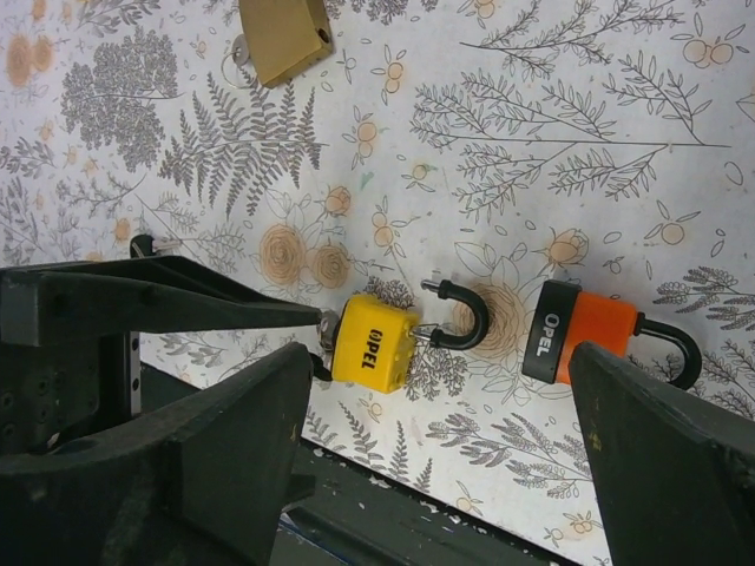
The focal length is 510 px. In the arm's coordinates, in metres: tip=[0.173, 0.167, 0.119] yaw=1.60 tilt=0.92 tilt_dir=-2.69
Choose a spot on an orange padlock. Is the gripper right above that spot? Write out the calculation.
Orange padlock: at (582, 317)
Where the gripper would land: (538, 317)
Offset right in the picture ≈ 0.019 m
Offset up in the picture ≈ 0.000 m
Picture right, in the arm's axes = (cos(yaw), sin(yaw)) = (cos(1.60), sin(1.60)) = (-0.029, 1.000)
Picture up, in the arm's axes = (-sin(yaw), cos(yaw)) = (-1.000, -0.029)
Move = offset right · picture right + offset up · picture up = 0.019 · (-0.029, 1.000) + 0.000 · (-1.000, -0.029) = (-0.001, 0.019) m
Goal = tip + move = (0.173, 0.167) + (-0.001, 0.019) = (0.172, 0.186) m
Length of the move = √((-0.001)² + 0.019²) = 0.019 m
Lined up (within 0.02 m)? 0.019 < 0.02, so yes
